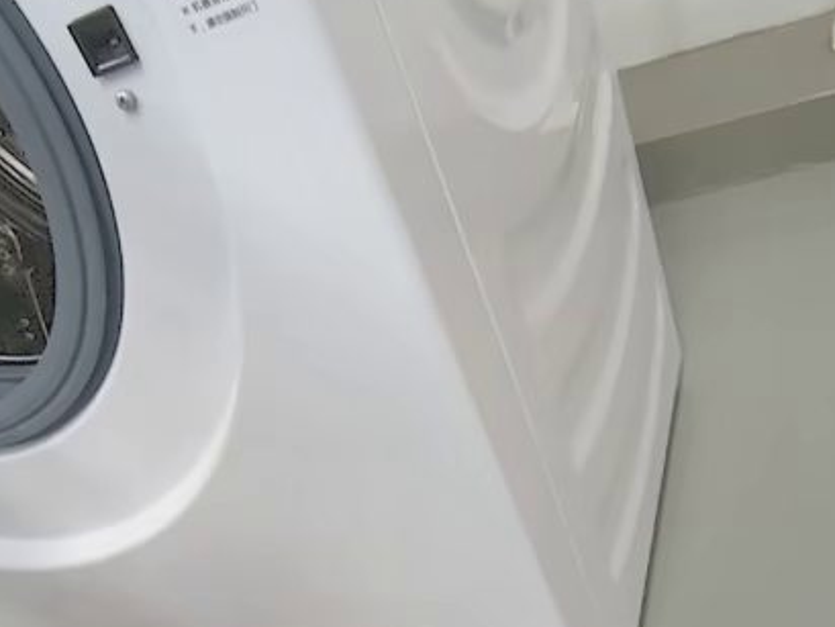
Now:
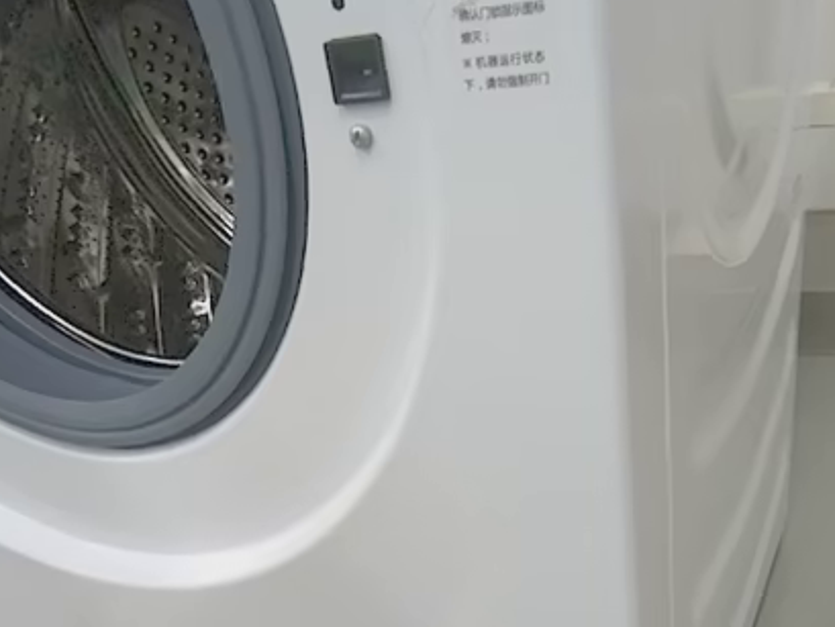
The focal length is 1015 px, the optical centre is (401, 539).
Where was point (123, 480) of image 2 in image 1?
[26, 473]
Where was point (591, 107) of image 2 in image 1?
[301, 24]
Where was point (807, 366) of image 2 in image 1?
[669, 210]
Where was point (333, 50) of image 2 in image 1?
[77, 29]
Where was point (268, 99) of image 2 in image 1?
[38, 88]
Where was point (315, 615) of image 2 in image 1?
[234, 550]
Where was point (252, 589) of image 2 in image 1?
[173, 541]
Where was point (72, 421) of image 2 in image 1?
out of view
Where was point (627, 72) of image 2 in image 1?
out of view
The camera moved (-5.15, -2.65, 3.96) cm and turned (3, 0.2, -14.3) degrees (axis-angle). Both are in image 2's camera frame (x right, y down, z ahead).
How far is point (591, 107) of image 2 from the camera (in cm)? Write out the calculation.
In image 1: (301, 24)
Lens distortion: small
Without the rotation = (301, 24) rotated by (-3, -0.2, 14.3) degrees = (421, 80)
Disparity in x = 421 - 591 = -170 px
Pixels from centre = 421 - 401 = 20 px
Depth = (focal length * move right - pixels from centre * move ahead) / disparity = (1015 * (-5.15) - 20 * 3.96) / (-170) = (-5227.25 - 79.2) / (-170) = -5306.45 / (-170) = 31.2 cm
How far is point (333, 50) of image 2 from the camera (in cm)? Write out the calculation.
In image 1: (77, 29)
Lens distortion: small
Without the rotation = (77, 29) rotated by (-3, -0.2, 14.3) degrees = (208, 31)
Disparity in x = 208 - 333 = -125 px
Pixels from centre = 208 - 401 = -193 px
Depth = (focal length * move right - pixels from centre * move ahead) / disparity = (1015 * (-5.15) - (-193) * 3.96) / (-125) = (-5227.25 - (-764.28)) / (-125) = -4462.97 / (-125) = 35.7 cm
